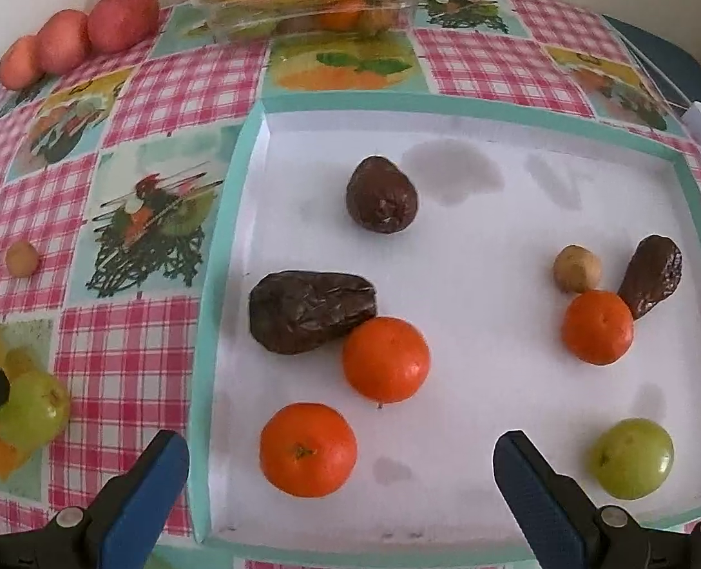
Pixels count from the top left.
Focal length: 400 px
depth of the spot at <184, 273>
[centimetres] 20.2 cm
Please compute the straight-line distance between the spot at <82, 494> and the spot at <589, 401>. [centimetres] 27.0 cm
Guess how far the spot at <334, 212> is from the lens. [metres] 0.207 m
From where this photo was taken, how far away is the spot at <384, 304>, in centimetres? 18.6 cm
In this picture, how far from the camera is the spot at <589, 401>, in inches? 6.5 in
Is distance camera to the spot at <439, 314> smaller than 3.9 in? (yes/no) No
